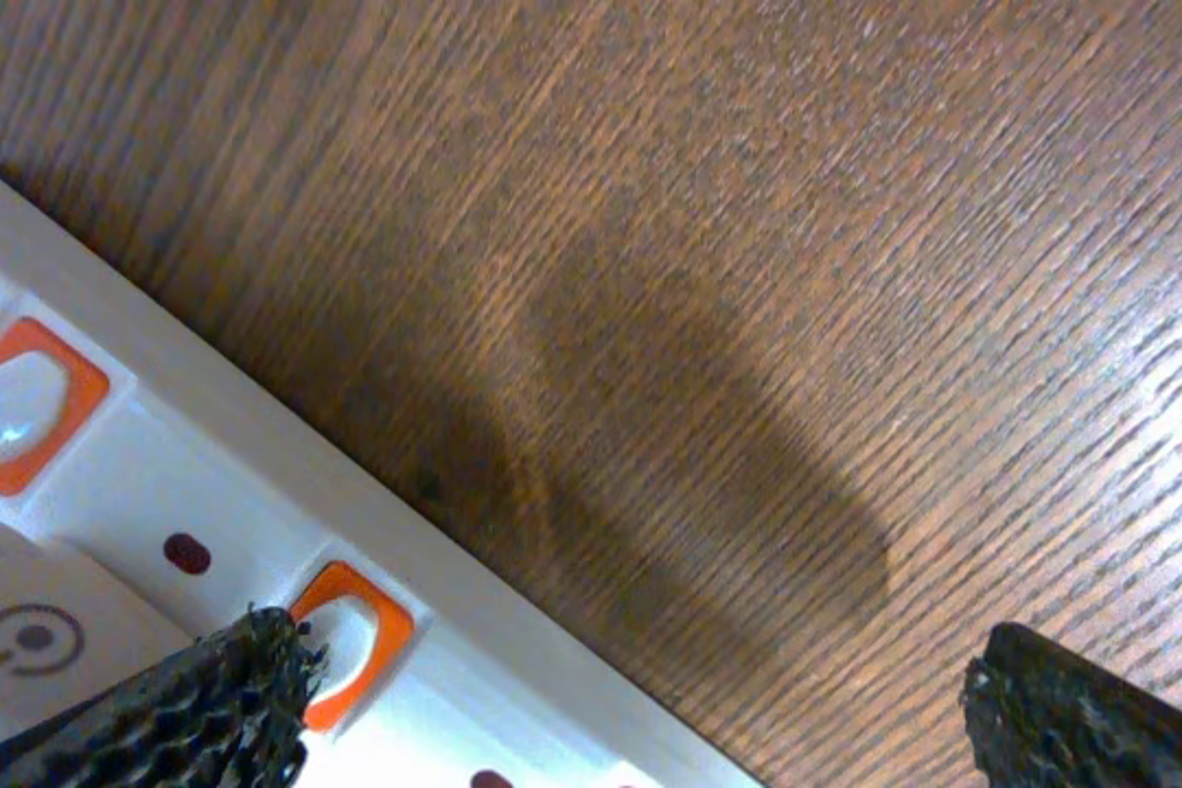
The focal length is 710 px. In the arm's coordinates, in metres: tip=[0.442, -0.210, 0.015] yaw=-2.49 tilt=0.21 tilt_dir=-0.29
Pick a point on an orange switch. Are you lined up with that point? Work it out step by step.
Orange switch: pixel (342, 592)
Where the gripper would land: (663, 568)
Gap right in the image ≈ -0.043 m
Gap up in the image ≈ 0.004 m
Image right, in the arm's axes = (cos(yaw), sin(yaw)) = (cos(-2.49), sin(-2.49)) = (-0.795, -0.606)
Image up, in the arm's axes = (-sin(yaw), cos(yaw)) = (0.606, -0.795)
Move = gap right × image right + gap up × image up = -0.043 × (-0.795, -0.606) + 0.004 × (0.606, -0.795) = (0.037, 0.023) m
New position = tip + move = (0.442, -0.210) + (0.037, 0.023) = (0.479, -0.187) m
Length of the move = √(0.037² + 0.023²) = 0.044 m
Lined up (within 0.02 m)? 0.044 ≥ 0.02, so no
